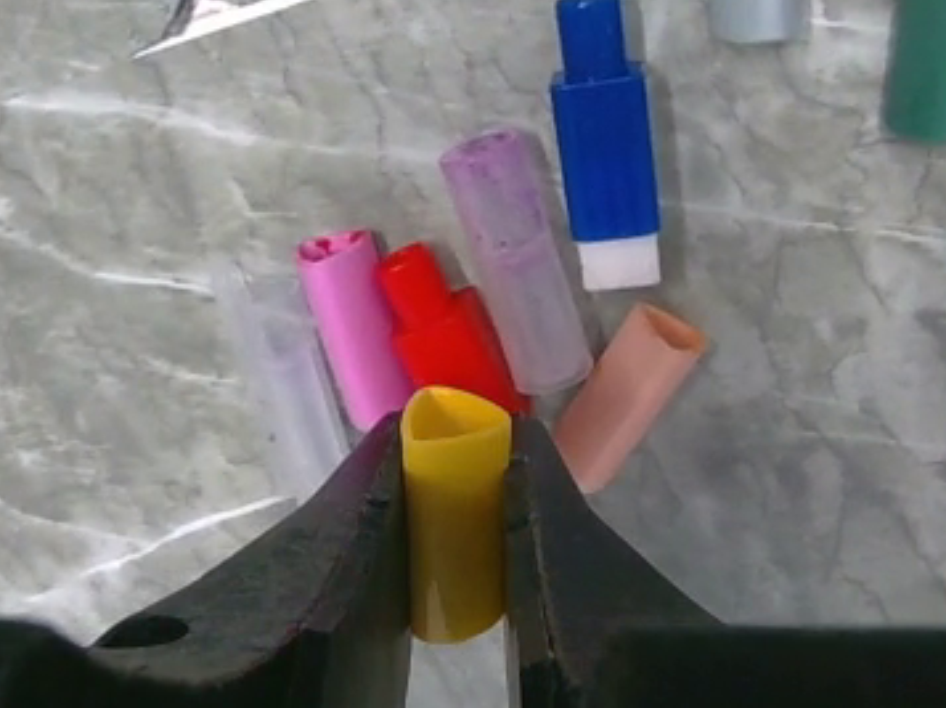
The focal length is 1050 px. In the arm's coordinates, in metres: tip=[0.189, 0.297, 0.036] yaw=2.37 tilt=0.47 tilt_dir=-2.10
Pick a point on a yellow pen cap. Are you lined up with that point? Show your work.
Yellow pen cap: pixel (454, 539)
Going straight down, the gripper lands at: (473, 394)
Offset right in the image ≈ 0.004 m
Offset up in the image ≈ 0.004 m
Image right, in the arm's axes = (cos(yaw), sin(yaw)) = (cos(2.37), sin(2.37)) = (-0.717, 0.697)
Image up, in the arm's axes = (-sin(yaw), cos(yaw)) = (-0.697, -0.717)
Move = offset right × image right + offset up × image up = 0.004 × (-0.717, 0.697) + 0.004 × (-0.697, -0.717) = (-0.006, 0.000) m
Target = tip + move = (0.189, 0.297) + (-0.006, 0.000) = (0.183, 0.297) m
Length of the move = √((-0.006)² + 0.000²) = 0.006 m
Lined up (within 0.02 m)? 0.006 < 0.02, so yes
